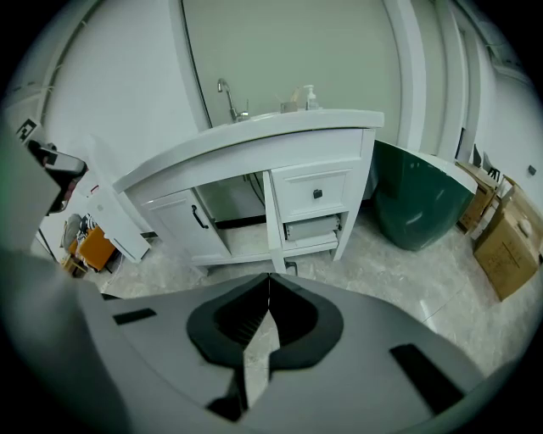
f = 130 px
Query: Work out how far the spot at (339, 233) is from the camera's viewpoint. I need it in cm. Roughly is fine. Answer in a sentence.
Result: The camera is separated from the spot at (339, 233) by 61 centimetres.
Query: In terms of depth, which comes first from the camera: the spot at (372, 208) or the spot at (195, 266)? Answer in a sentence.
Result: In this photo, of the spot at (372, 208) and the spot at (195, 266), the one closer to the camera is the spot at (195, 266).
Query: Could you tell me how far apart the spot at (177, 276) and the spot at (258, 268) really are, in cm? Roughly is fine. Answer in a sentence.
Result: The vector from the spot at (177, 276) to the spot at (258, 268) has a length of 68 centimetres.
